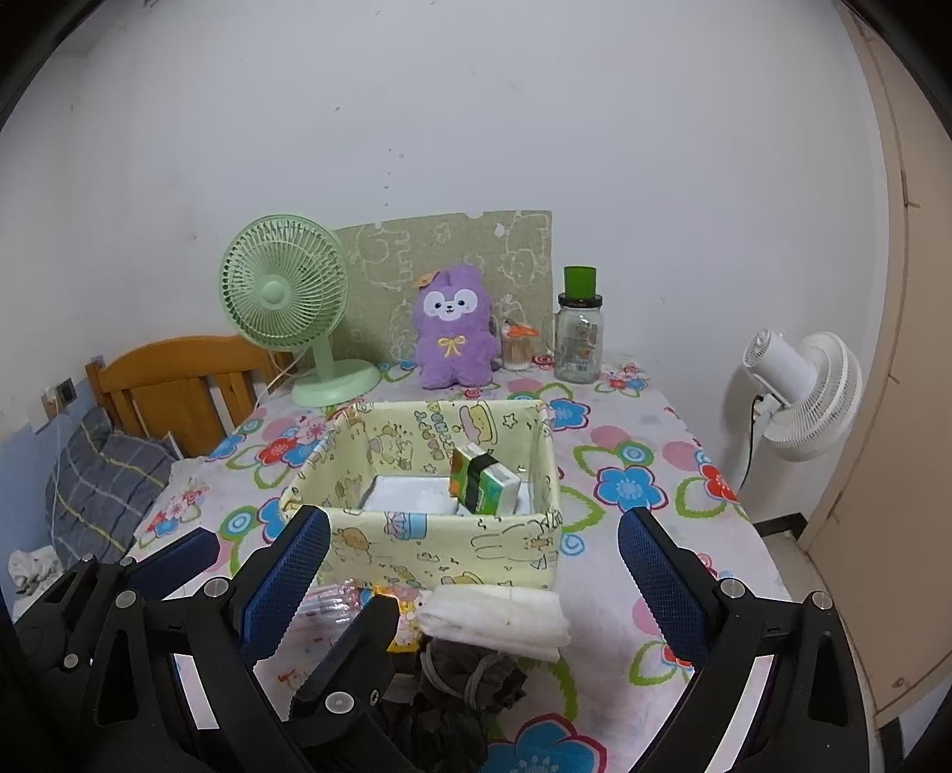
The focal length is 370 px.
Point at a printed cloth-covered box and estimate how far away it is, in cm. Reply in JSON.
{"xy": [441, 544], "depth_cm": 22.2}
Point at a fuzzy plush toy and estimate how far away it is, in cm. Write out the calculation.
Location: (456, 327)
Opposite edges: (415, 329), (489, 324)
Apparent span = √((489 − 415)² + (329 − 324)²) = 74 px
Physical span ≈ 12.5 cm
Distance = focal length × physical span / apparent span = 370 × 12.5 / 74 = 62.5 cm
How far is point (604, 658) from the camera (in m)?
0.20
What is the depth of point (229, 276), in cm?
43.5
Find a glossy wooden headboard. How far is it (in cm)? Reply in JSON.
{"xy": [179, 381], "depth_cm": 74.6}
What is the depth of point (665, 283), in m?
0.62
